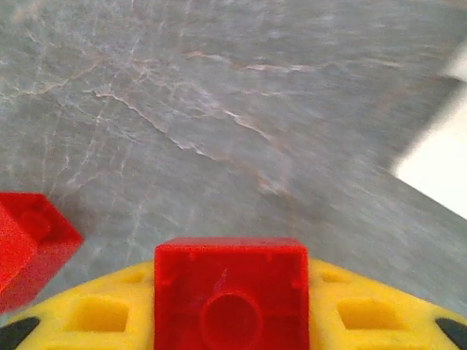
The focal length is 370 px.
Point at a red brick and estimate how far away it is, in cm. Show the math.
Position in the image: (229, 293)
Endpoints: (155, 303), (308, 303)
Apparent span = 308 - 155 = 153 px
Actual span ~ 3.0 cm
Distance from the camera = focal length * actual span / apparent span = 370 * 3.0 / 153 = 7.3 cm
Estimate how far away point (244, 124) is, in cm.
16.2
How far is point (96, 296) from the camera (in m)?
0.071
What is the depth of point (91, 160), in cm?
17.0
